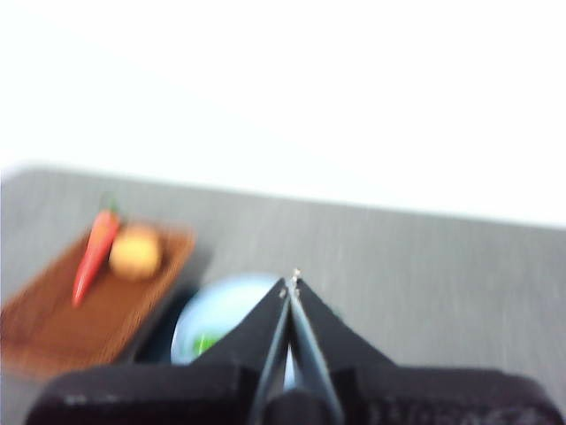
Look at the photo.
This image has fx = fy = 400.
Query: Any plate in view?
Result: yes
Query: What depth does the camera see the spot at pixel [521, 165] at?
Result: The range from the camera to the spot at pixel [521, 165] is 748 mm.
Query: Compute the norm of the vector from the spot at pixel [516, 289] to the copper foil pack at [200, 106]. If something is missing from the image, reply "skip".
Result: skip
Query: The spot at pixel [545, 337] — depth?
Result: The camera is separated from the spot at pixel [545, 337] by 564 mm.
